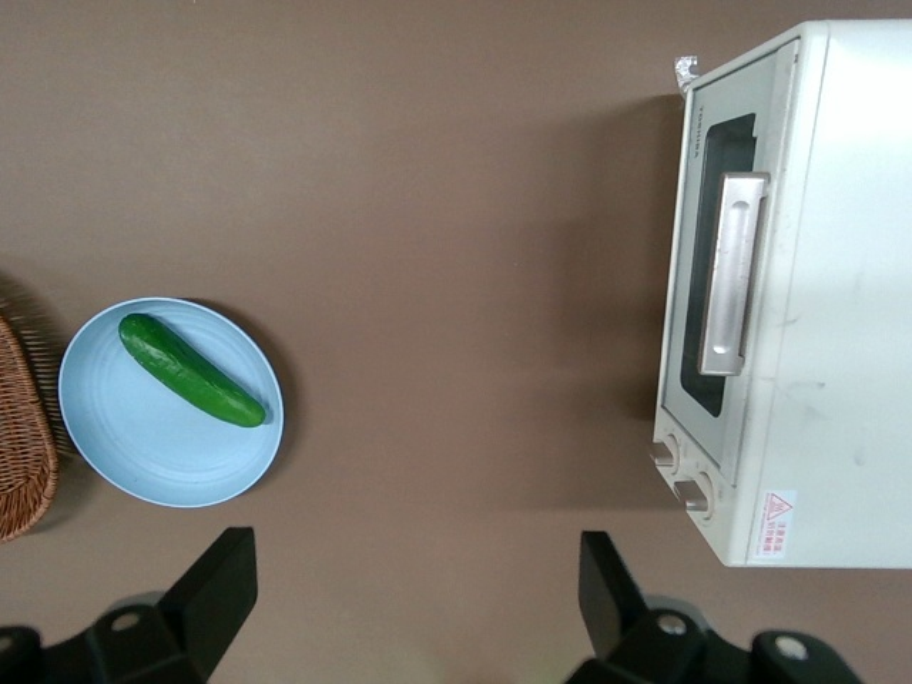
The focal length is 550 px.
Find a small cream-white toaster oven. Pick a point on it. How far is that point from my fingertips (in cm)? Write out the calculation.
Where the fingertips would meet: at (427, 531), depth ≈ 15.5 cm
Small cream-white toaster oven: at (834, 272), depth ≈ 33.7 cm
Ahead = object depth - fingertip depth = 33.7 - 15.5 = 18.2 cm
Right of the fingertips ≈ 24.0 cm
Down from the fingertips ≈ -9.7 cm
Total distance = √(ahead² + right² + down²) = √(18.2² + 24.0² + (-9.7)²) = 31.6 cm
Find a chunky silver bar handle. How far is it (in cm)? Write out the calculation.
Pixel: (728, 272)
Edge pixels: (716, 375), (746, 172)
Apparent size = √((746 - 716)² + (375 - 172)²) = 205 px
Real size ≈ 13.3 cm
Distance = focal length · real size / apparent size = 550 · 13.3 / 205 = 35.7 cm
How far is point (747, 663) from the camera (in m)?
0.091
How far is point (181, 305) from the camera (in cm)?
53.0
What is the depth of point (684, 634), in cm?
9.0
